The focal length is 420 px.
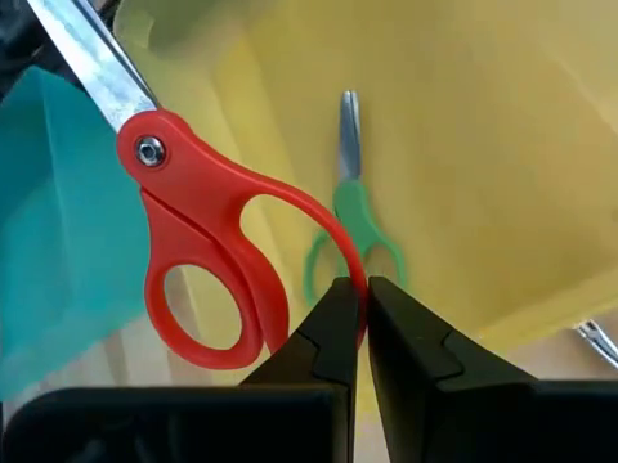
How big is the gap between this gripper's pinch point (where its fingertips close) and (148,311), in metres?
0.06

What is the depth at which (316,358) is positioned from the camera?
0.07 metres

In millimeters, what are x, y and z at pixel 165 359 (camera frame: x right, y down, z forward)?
(-96, 86, 287)

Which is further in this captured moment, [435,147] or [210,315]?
[210,315]

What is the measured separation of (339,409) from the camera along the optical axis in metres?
0.04

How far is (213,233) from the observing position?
0.331 feet

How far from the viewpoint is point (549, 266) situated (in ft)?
0.54

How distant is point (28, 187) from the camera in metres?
0.40

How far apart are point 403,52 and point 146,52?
0.511 ft

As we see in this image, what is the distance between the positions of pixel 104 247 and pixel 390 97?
0.20m

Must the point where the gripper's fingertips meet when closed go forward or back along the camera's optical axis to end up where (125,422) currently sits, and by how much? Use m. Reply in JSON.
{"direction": "back", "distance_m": 0.072}

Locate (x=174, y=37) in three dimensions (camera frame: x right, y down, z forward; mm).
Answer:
(-87, -126, 276)

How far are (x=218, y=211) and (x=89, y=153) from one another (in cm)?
24.1

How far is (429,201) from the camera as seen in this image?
0.20 meters

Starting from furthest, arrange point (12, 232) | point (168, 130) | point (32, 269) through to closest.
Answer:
point (12, 232) → point (32, 269) → point (168, 130)

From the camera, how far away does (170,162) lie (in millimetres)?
96

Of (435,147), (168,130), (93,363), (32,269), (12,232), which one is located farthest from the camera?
(12,232)

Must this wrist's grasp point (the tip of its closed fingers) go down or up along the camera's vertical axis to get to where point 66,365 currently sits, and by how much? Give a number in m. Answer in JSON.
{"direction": "down", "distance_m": 0.093}

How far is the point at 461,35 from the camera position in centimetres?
19.7

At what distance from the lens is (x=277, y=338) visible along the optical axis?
108 mm

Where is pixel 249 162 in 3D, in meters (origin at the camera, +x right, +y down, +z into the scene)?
(-0.037, -0.043, 0.265)

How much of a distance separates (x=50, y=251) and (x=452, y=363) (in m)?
0.41

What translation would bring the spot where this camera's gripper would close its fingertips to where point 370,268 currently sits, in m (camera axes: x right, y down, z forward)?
(0.014, 0.000, 0.099)

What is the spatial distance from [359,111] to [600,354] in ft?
0.51

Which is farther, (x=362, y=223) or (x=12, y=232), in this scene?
(x=12, y=232)

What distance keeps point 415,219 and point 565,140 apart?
0.07 m

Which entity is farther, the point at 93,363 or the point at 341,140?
the point at 93,363
